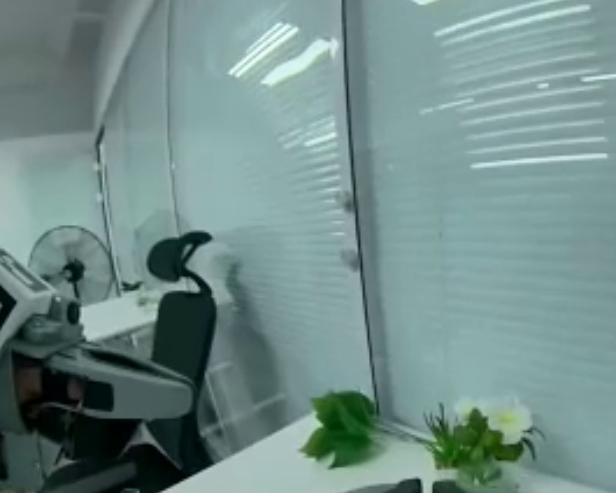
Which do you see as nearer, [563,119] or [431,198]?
[563,119]

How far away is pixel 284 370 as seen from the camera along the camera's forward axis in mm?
1069

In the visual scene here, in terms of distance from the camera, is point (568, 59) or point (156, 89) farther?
point (156, 89)

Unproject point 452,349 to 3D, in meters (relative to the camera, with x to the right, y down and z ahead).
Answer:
(0.240, 0.175, 0.545)

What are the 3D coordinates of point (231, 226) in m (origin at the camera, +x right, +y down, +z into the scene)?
(-0.253, -0.067, 1.215)

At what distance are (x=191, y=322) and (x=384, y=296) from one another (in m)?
0.728

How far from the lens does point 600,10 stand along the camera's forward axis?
306 mm

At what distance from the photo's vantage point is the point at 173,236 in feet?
5.898

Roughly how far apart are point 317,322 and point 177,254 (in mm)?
559

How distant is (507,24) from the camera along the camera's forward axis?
0.411 meters

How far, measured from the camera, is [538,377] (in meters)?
0.415

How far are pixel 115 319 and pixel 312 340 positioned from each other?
165.7 centimetres

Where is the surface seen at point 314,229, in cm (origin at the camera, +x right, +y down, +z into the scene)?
(1.5, -3.9, 81.5)

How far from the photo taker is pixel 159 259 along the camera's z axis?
1.295 meters

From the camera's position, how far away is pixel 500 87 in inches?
17.02

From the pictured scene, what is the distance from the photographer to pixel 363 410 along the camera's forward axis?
1.918 ft

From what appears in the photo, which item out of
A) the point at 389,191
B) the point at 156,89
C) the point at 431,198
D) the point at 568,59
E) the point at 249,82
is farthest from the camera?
the point at 156,89

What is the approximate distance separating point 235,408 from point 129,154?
6.333 feet

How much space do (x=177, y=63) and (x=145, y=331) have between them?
1.307 meters

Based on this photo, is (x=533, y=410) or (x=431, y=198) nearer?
(x=533, y=410)

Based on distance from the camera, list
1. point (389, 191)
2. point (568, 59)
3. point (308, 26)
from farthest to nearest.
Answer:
point (308, 26) > point (389, 191) > point (568, 59)

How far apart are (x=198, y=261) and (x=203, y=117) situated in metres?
0.572

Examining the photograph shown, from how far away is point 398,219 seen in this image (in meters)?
0.615
